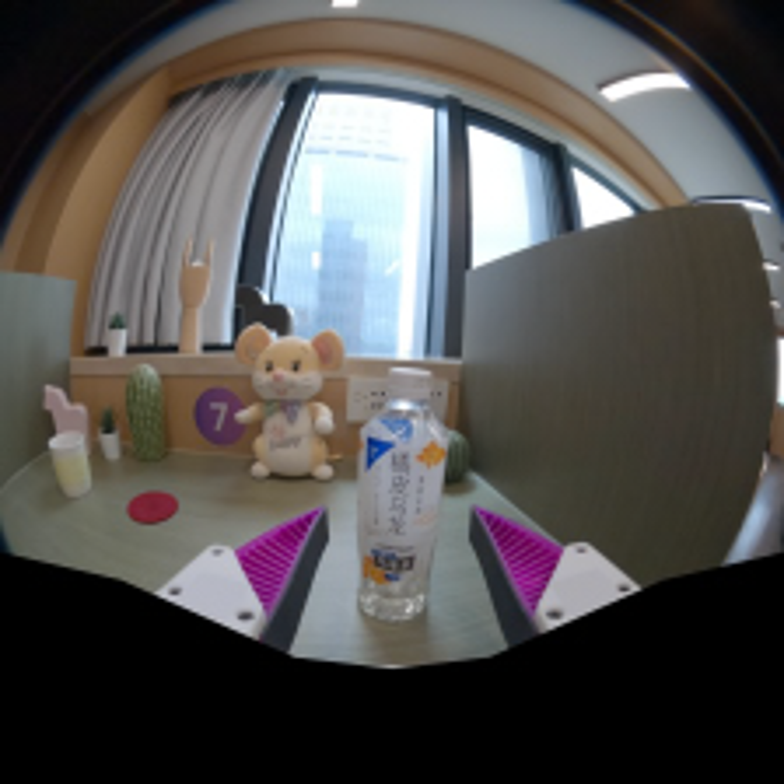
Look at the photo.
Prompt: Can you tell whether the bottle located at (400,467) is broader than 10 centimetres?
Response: No.

